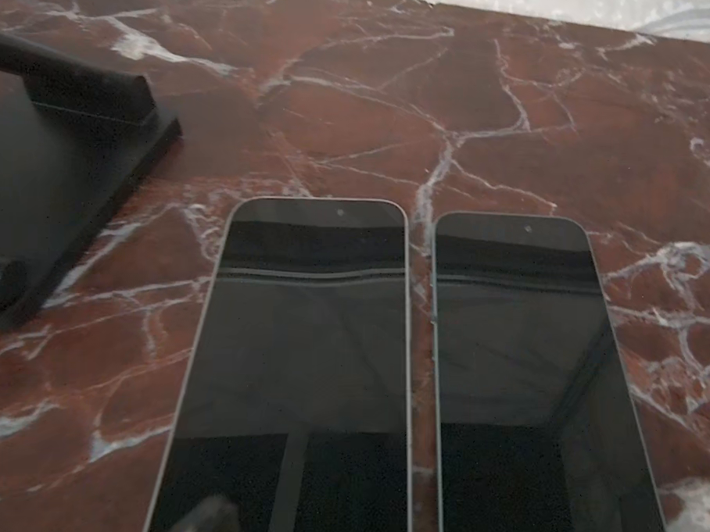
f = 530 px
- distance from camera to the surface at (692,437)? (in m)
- 0.176 m
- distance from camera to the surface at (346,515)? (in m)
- 0.163 m
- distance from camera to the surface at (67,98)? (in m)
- 0.267 m
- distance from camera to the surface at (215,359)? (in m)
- 0.196 m
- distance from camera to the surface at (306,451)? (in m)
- 0.176 m
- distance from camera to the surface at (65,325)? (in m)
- 0.216 m
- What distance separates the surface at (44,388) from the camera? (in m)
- 0.201 m
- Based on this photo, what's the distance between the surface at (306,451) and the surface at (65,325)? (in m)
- 0.097 m
